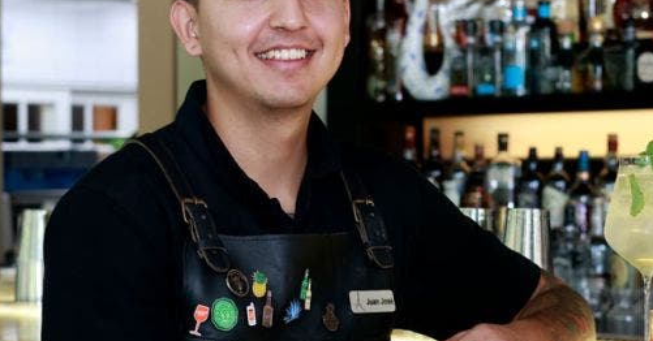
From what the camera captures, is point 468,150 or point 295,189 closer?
point 295,189

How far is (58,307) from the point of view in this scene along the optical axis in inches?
59.1

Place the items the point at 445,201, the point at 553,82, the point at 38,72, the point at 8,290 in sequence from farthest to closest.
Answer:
1. the point at 38,72
2. the point at 553,82
3. the point at 8,290
4. the point at 445,201

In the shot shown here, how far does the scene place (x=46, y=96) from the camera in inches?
518

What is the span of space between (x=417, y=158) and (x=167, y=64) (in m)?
0.73

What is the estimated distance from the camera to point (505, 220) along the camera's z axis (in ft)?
7.35

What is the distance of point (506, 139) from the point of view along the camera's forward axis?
3.89 meters

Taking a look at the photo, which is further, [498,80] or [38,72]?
[38,72]

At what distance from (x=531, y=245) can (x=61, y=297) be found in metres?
0.90

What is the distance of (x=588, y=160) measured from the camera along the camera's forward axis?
3.86 meters

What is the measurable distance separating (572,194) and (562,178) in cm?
6

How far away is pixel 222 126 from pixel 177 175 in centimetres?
11

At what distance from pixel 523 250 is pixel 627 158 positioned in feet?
1.44

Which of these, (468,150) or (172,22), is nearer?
(172,22)

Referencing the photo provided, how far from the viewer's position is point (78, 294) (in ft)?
4.90

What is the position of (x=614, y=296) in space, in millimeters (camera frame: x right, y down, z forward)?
(633, 276, 3424)

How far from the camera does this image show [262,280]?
159 cm

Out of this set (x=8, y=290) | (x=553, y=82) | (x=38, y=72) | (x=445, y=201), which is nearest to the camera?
(x=445, y=201)

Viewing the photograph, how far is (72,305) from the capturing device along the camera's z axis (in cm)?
149

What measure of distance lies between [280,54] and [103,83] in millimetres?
12052

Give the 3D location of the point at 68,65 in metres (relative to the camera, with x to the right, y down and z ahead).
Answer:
(-2.17, -0.88, 13.25)

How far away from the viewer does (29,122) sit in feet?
43.7

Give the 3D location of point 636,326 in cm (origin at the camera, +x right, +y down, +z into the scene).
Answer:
(65, 33, 327)
